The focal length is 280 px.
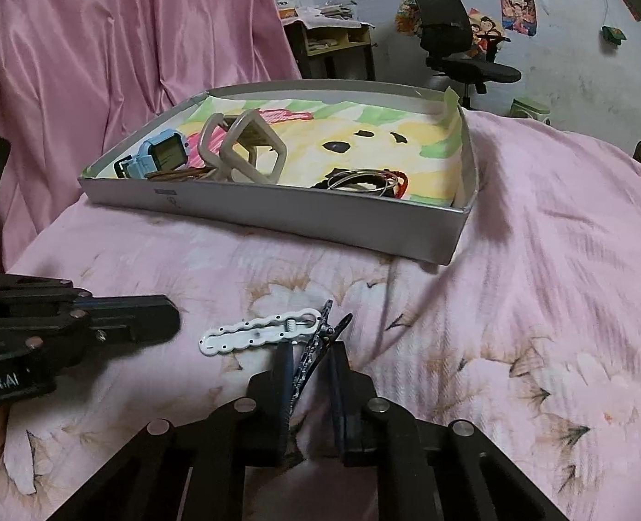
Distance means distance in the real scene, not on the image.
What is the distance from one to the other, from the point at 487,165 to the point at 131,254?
0.26m

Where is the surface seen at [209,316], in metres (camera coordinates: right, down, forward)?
(-0.052, 0.026, 0.125)

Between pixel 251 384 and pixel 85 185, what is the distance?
27.5 centimetres

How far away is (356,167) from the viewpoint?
20.3 cm

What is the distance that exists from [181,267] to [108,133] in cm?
51.7

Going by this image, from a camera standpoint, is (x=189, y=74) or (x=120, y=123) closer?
(x=120, y=123)

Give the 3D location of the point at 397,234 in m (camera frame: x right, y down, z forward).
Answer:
(0.037, -0.013, 0.133)

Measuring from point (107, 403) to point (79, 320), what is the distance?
0.05 metres

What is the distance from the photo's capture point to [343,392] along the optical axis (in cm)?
8.3

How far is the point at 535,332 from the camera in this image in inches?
3.93

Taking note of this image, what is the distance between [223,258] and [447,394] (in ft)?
0.42

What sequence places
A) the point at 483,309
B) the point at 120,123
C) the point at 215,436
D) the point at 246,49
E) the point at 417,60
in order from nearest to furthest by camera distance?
the point at 215,436, the point at 483,309, the point at 120,123, the point at 246,49, the point at 417,60

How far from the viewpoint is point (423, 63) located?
4.864 feet

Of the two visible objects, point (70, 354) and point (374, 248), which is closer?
point (70, 354)

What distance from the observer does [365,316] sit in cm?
12.0

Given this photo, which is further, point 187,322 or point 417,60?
point 417,60

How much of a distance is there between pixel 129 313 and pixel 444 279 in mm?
140

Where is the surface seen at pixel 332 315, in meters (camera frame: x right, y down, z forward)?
(0.005, 0.024, 0.121)

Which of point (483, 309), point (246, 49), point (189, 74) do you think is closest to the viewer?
point (483, 309)

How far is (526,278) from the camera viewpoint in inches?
4.79

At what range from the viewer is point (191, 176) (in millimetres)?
156

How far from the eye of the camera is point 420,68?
1.52 m

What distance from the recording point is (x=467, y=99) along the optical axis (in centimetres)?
132.6
